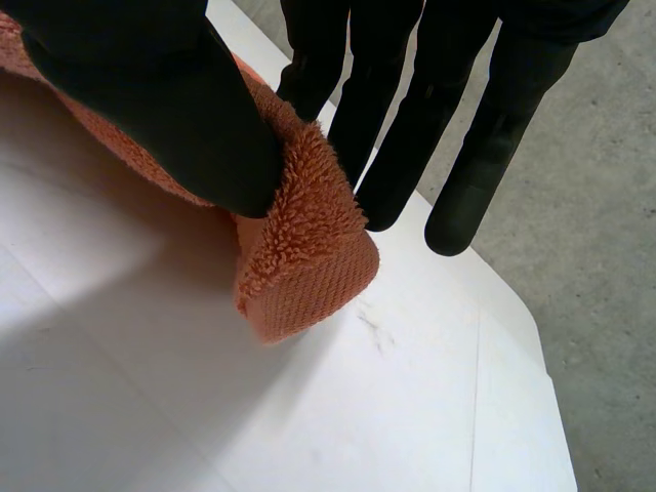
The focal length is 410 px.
Q1. Which sits in front relative to the camera, pixel (636, 59) or pixel (193, 297)? Return JSON.
A1. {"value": "pixel (193, 297)"}

Q2. the depth at pixel (649, 368)? Answer in centimetres. Return JSON.
A2. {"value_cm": 60.6}

Q3. Can you tell if pixel (347, 460) is closer to the camera than pixel (626, 25)? Return JSON.
A3. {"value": true}

Q4. Check which of pixel (573, 212) and pixel (158, 197) is farther from the camera. Return JSON.
A4. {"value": "pixel (573, 212)"}

Q5. what is distance between pixel (573, 212) and pixel (626, 25)
Answer in centimetres. Return JSON.
A5. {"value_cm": 23.8}

Q6. What's the length of the vector from pixel (649, 368) to pixel (636, 59)? Answer in centimetres. Return JSON.
A6. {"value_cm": 44.4}

